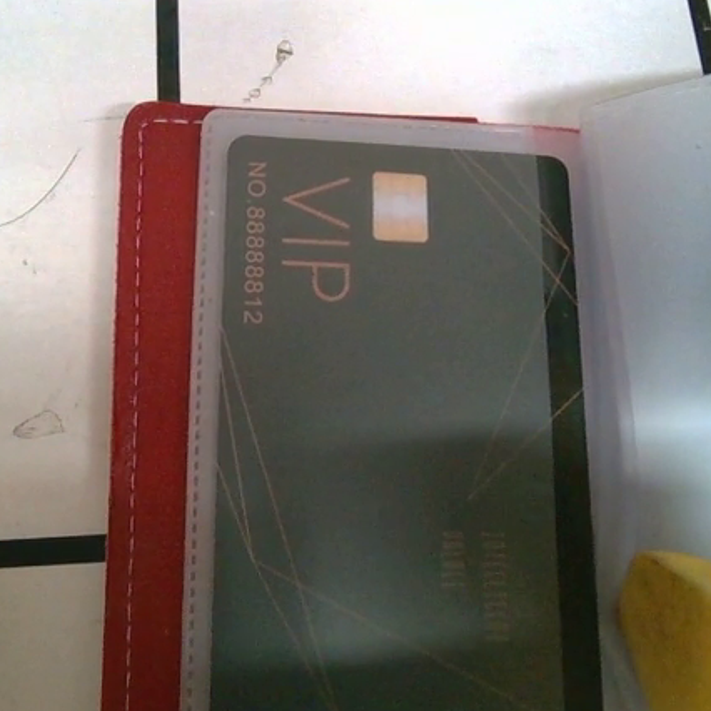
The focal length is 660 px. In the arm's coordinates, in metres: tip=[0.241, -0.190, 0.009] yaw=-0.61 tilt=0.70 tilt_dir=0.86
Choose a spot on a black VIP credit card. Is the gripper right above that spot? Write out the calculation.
Black VIP credit card: at (406, 593)
Where the gripper would land: (295, 583)
Error right in the image ≈ 0.015 m
Error up in the image ≈ -0.001 m
Image right, in the arm's axes = (cos(yaw), sin(yaw)) = (cos(-0.61), sin(-0.61)) = (0.820, -0.573)
Image up, in the arm's axes = (-sin(yaw), cos(yaw)) = (0.573, 0.820)
Move = error right · image right + error up · image up = 0.015 · (0.820, -0.573) + (-0.001) · (0.573, 0.820) = (0.012, -0.009) m
Target = tip + move = (0.241, -0.190) + (0.012, -0.009) = (0.253, -0.199) m
Distance to move = √(0.012² + (-0.009)²) = 0.015 m
Lined up (within 0.02 m)? 0.015 < 0.02, so yes
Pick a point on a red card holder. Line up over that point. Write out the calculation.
Red card holder: at (161, 134)
Where the gripper would land: (295, 583)
Error right in the image ≈ -0.022 m
Error up in the image ≈ 0.068 m
Image right, in the arm's axes = (cos(yaw), sin(yaw)) = (cos(-0.61), sin(-0.61)) = (0.820, -0.573)
Image up, in the arm's axes = (-sin(yaw), cos(yaw)) = (0.573, 0.820)
Move = error right · image right + error up · image up = -0.022 · (0.820, -0.573) + 0.068 · (0.573, 0.820) = (0.021, 0.068) m
Target = tip + move = (0.241, -0.190) + (0.021, 0.068) = (0.262, -0.122) m
Distance to move = √(0.021² + 0.068²) = 0.071 m
Lined up already (within 0.02 m)? 0.071 ≥ 0.02, so no
